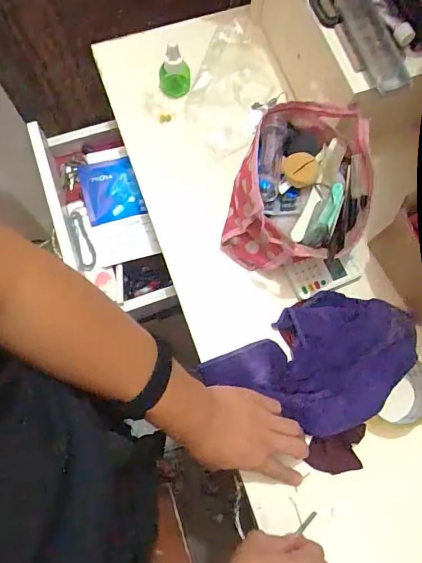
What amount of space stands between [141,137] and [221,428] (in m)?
0.427

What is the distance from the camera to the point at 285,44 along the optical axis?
59.2 cm

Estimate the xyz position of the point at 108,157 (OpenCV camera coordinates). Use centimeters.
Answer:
(-16.4, -19.7, 68.1)

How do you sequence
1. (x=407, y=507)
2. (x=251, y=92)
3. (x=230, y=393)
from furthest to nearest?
(x=251, y=92), (x=407, y=507), (x=230, y=393)

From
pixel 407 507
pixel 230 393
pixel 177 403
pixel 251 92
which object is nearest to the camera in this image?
pixel 177 403

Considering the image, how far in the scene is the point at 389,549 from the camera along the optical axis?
47.3cm

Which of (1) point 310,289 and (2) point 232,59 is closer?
(1) point 310,289

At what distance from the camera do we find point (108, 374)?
1.012ft

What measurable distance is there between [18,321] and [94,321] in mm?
51

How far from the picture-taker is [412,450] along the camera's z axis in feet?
1.629

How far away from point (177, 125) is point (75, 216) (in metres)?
0.210

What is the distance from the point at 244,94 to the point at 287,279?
0.287 m

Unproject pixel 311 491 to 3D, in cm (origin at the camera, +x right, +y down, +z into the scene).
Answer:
(11.4, 23.7, 48.4)

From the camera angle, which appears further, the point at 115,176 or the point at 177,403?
the point at 115,176

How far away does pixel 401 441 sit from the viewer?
0.497 meters

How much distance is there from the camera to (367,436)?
49.3 centimetres

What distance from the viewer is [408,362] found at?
1.591 feet

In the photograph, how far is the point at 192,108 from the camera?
622mm

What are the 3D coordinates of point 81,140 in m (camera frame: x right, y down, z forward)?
(-0.215, -0.233, 0.707)

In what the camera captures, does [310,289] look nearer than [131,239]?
Yes

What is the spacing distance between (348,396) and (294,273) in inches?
6.30

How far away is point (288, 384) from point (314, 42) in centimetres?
43.1

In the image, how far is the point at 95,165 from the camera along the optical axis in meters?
0.670
